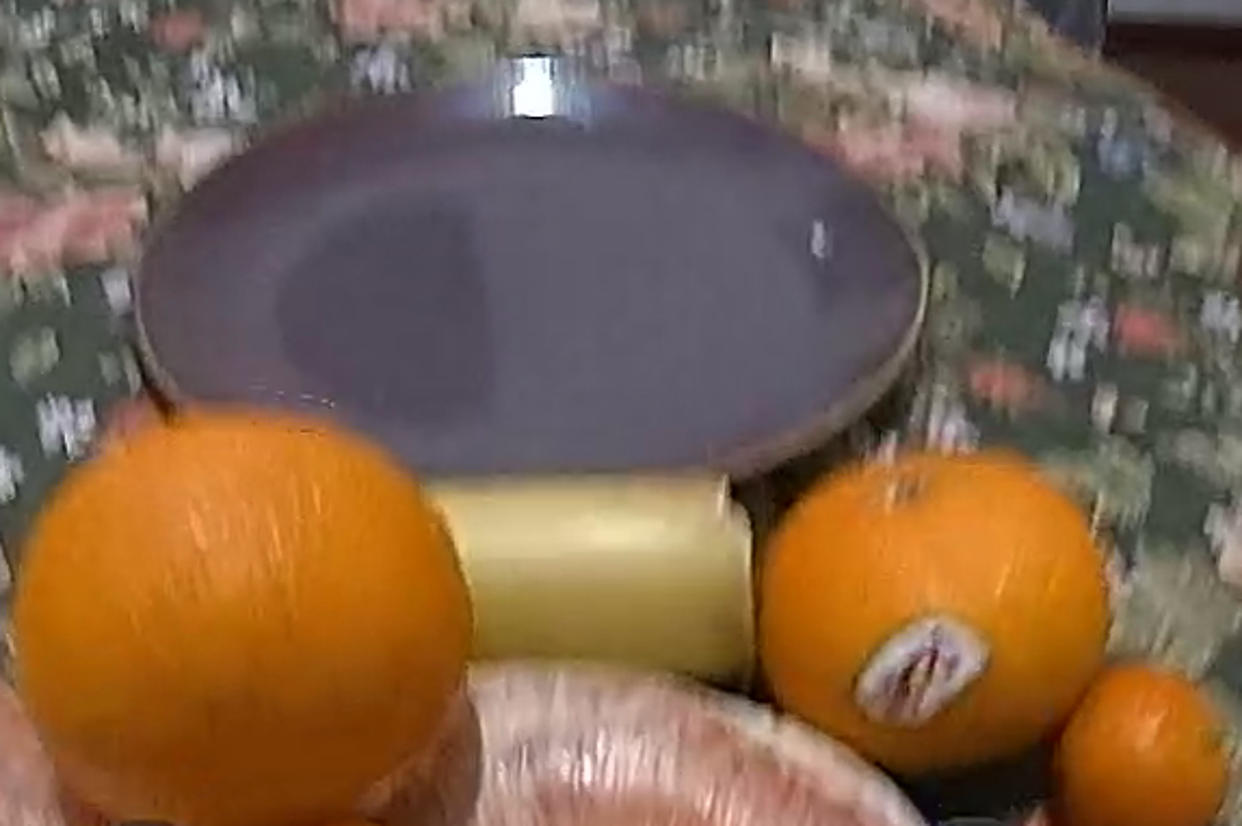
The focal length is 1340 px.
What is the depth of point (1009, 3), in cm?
60.6
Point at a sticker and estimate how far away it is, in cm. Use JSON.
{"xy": [927, 658], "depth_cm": 19.9}
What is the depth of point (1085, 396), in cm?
31.4
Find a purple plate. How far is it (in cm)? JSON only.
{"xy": [542, 267], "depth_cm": 34.3}
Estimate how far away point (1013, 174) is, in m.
0.408
